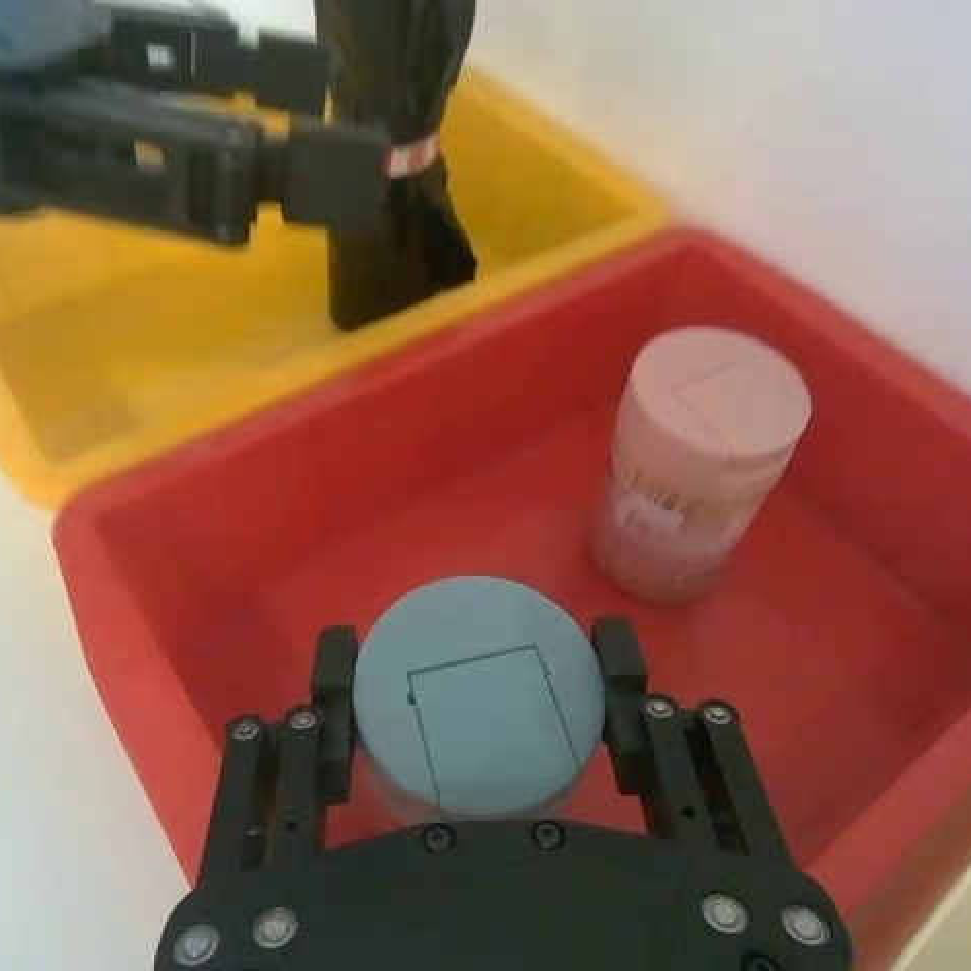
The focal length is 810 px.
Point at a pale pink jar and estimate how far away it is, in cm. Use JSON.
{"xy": [696, 468], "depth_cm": 21.4}
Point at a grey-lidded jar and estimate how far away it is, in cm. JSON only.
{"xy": [478, 694], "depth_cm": 16.0}
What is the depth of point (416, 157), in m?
0.277
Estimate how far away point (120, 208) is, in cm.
14.3
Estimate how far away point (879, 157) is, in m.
0.244
